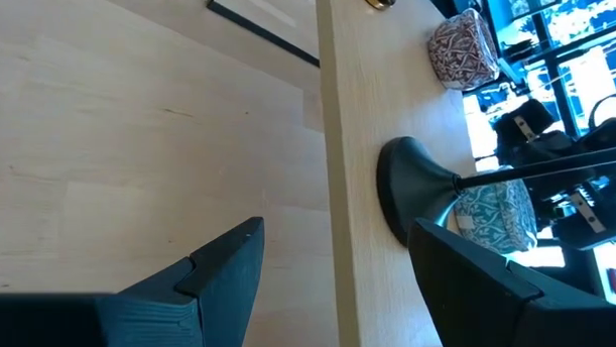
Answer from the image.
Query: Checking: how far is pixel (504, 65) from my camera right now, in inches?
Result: 69.3
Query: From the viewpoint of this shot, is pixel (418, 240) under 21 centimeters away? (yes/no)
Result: yes
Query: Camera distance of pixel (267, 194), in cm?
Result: 31.0
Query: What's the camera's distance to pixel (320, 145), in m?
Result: 0.381
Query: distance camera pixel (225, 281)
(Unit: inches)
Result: 2.7
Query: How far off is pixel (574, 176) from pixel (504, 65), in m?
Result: 1.701
